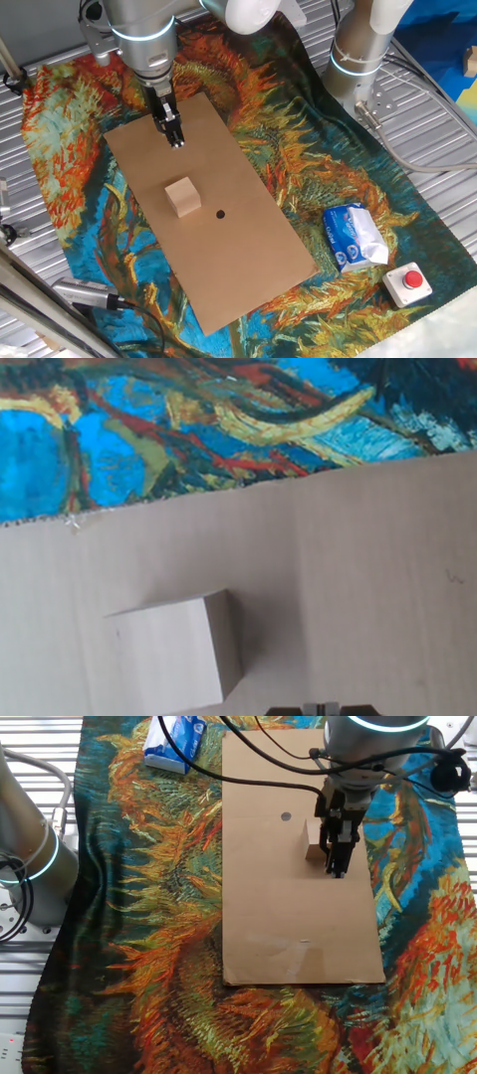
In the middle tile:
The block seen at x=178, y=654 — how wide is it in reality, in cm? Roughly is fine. 7cm
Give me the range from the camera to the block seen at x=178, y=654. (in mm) 358mm
